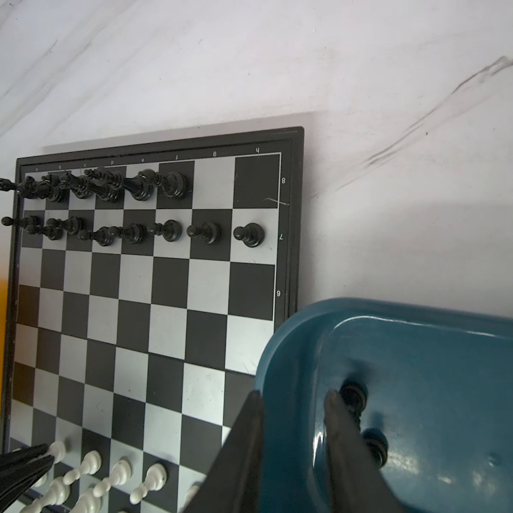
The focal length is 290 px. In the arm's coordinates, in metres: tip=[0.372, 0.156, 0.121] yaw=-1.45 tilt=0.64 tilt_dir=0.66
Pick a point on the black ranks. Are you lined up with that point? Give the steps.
Black ranks: pixel (103, 190)
Where the gripper would land if it went straight down: (343, 335)
Error right in the picture ≈ -0.197 m
Error up in the picture ≈ 0.102 m
Picture right, in the arm's axes = (cos(yaw), sin(yaw)) = (cos(-1.45), sin(-1.45)) = (0.121, -0.993)
Picture up, in the arm's axes = (-sin(yaw), cos(yaw)) = (0.993, 0.121)
Move = error right × picture right + error up × picture up = -0.197 × (0.121, -0.993) + 0.102 × (0.993, 0.121) = (0.077, 0.208) m
Target = tip + move = (0.372, 0.156) + (0.077, 0.208) = (0.449, 0.364) m
Length of the move = √(0.077² + 0.208²) = 0.222 m
Lined up (within 0.02 m)? 0.222 ≥ 0.02, so no
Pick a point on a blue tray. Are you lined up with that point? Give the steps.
Blue tray: pixel (512, 377)
Where the gripper would land if it went straight down: (343, 335)
Error right in the picture ≈ 0.093 m
Error up in the picture ≈ -0.015 m
Picture right, in the arm's axes = (cos(yaw), sin(yaw)) = (cos(-1.45), sin(-1.45)) = (0.121, -0.993)
Picture up, in the arm's axes = (-sin(yaw), cos(yaw)) = (0.993, 0.121)
Move = error right × picture right + error up × picture up = 0.093 × (0.121, -0.993) + (-0.015) × (0.993, 0.121) = (-0.004, -0.094) m
Target = tip + move = (0.372, 0.156) + (-0.004, -0.094) = (0.368, 0.062) m
Length of the move = √((-0.004)² + (-0.094)²) = 0.094 m
Lined up (within 0.02 m)? 0.094 ≥ 0.02, so no
